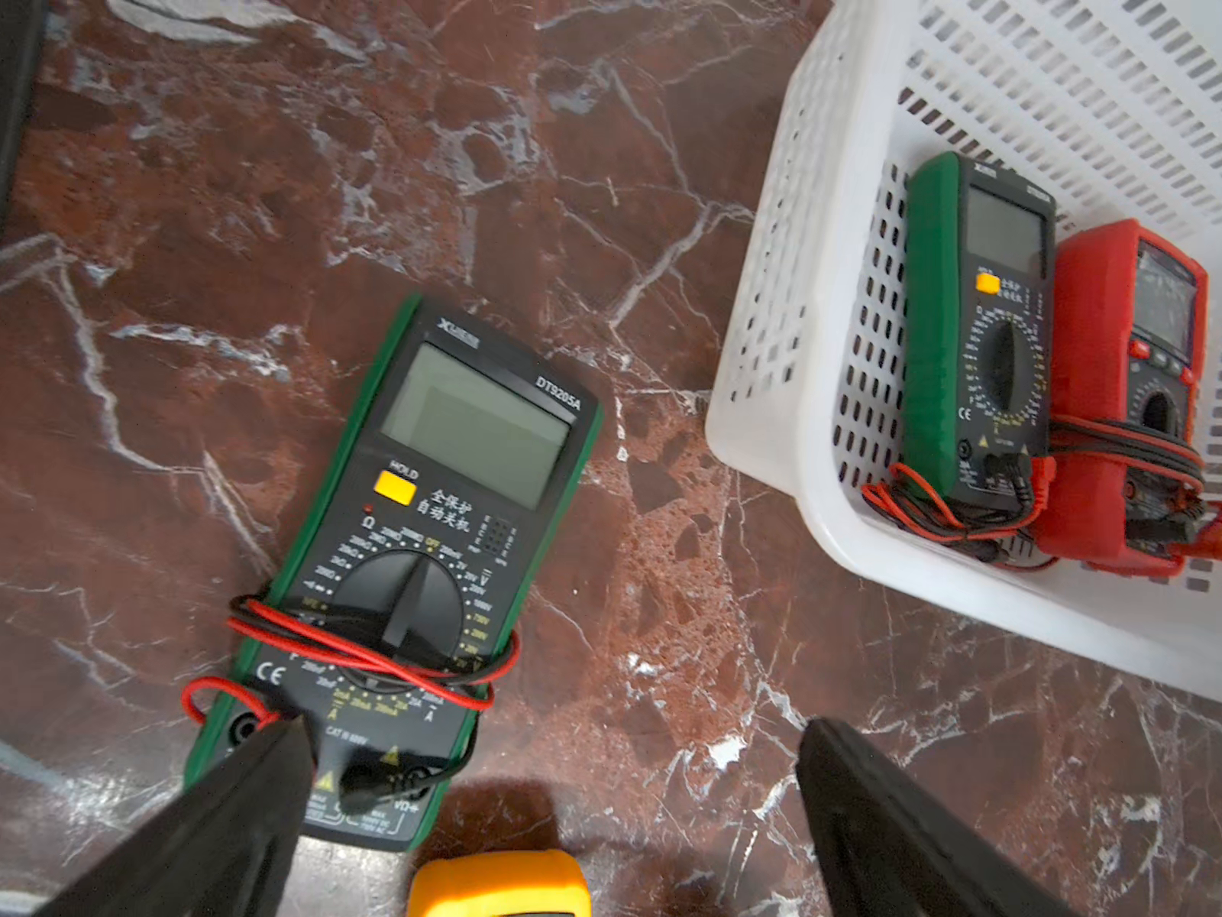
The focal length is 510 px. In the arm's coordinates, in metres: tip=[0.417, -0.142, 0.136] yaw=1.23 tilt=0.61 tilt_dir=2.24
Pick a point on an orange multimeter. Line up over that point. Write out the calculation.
Orange multimeter: pixel (502, 883)
Where the gripper would land: (463, 619)
Offset right in the picture ≈ 0.016 m
Offset up in the picture ≈ -0.095 m
Picture right, in the arm's axes = (cos(yaw), sin(yaw)) = (cos(1.23), sin(1.23)) = (0.334, 0.942)
Picture up, in the arm's axes = (-sin(yaw), cos(yaw)) = (-0.942, 0.334)
Move = offset right × picture right + offset up × picture up = 0.016 × (0.334, 0.942) + (-0.095) × (-0.942, 0.334) = (0.095, -0.017) m
Goal = tip + move = (0.417, -0.142) + (0.095, -0.017) = (0.512, -0.159) m
Distance to move = √(0.095² + (-0.017)²) = 0.097 m
Lined up to begin with (within 0.02 m)? 0.097 ≥ 0.02, so no
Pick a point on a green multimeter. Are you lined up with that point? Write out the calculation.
Green multimeter: pixel (981, 218)
Where the gripper would land: (463, 619)
Offset right in the picture ≈ 0.266 m
Offset up in the picture ≈ 0.170 m
Picture right, in the arm's axes = (cos(yaw), sin(yaw)) = (cos(1.23), sin(1.23)) = (0.334, 0.942)
Picture up, in the arm's axes = (-sin(yaw), cos(yaw)) = (-0.942, 0.334)
Move = offset right × picture right + offset up × picture up = 0.266 × (0.334, 0.942) + 0.170 × (-0.942, 0.334) = (-0.071, 0.307) m
Goal = tip + move = (0.417, -0.142) + (-0.071, 0.307) = (0.346, 0.165) m
Distance to move = √((-0.071)² + 0.307²) = 0.315 m
Lined up (within 0.02 m)? 0.315 ≥ 0.02, so no
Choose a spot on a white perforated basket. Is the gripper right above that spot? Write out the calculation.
White perforated basket: pixel (1118, 100)
Where the gripper would land: (463, 619)
Offset right in the picture ≈ 0.298 m
Offset up in the picture ≈ 0.209 m
Picture right, in the arm's axes = (cos(yaw), sin(yaw)) = (cos(1.23), sin(1.23)) = (0.334, 0.942)
Picture up, in the arm's axes = (-sin(yaw), cos(yaw)) = (-0.942, 0.334)
Move = offset right × picture right + offset up × picture up = 0.298 × (0.334, 0.942) + 0.209 × (-0.942, 0.334) = (-0.097, 0.351) m
Goal = tip + move = (0.417, -0.142) + (-0.097, 0.351) = (0.320, 0.209) m
Distance to move = √((-0.097)² + 0.351²) = 0.364 m
Lined up (within 0.02 m)? 0.364 ≥ 0.02, so no
